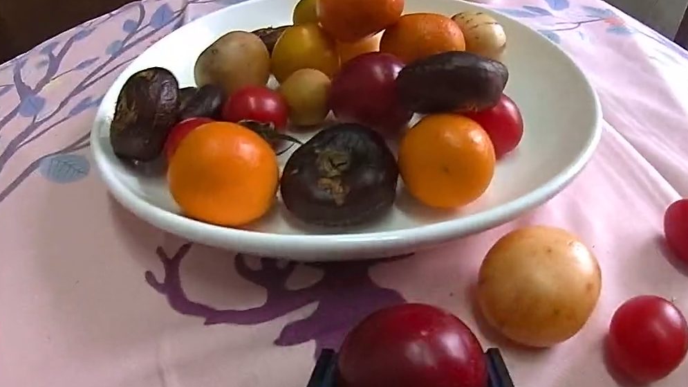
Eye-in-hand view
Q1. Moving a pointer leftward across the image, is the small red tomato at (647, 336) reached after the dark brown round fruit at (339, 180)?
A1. no

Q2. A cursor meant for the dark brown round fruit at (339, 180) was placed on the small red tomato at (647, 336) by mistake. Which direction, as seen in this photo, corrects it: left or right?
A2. left

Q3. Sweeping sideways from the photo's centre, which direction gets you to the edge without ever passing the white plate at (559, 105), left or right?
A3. left

